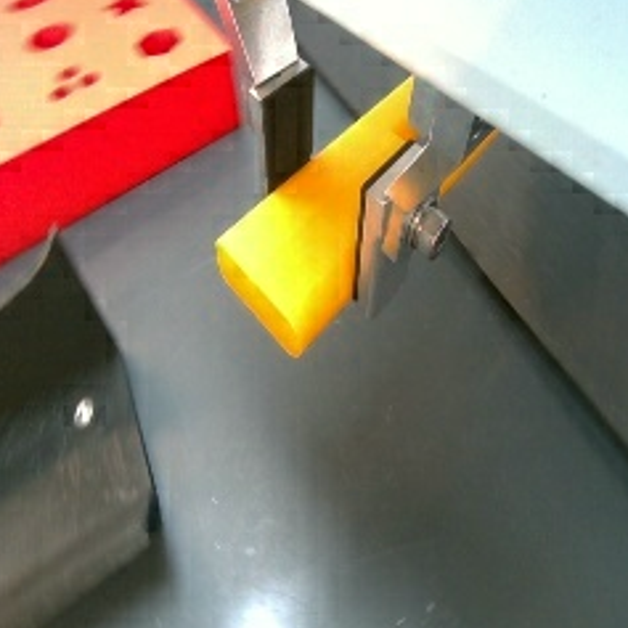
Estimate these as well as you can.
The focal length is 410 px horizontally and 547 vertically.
From the fixture seen at (49,486) to the board seen at (86,102) it is 0.193 metres.
From the lens, the board seen at (86,102) is about 0.281 metres away.
Between the surface at (261,626) and the surface at (486,425), the lens is nearest to the surface at (261,626).
The distance from the camera to the fixture seen at (49,486) is 0.199 metres.
Looking through the camera, the surface at (523,446) is about 0.205 metres away.
The surface at (486,425) lies at a distance from the surface at (555,319) of about 0.058 metres.
The camera sees the surface at (107,107) at a depth of 0.276 metres.
Looking through the camera, the surface at (91,525) is about 0.189 metres away.
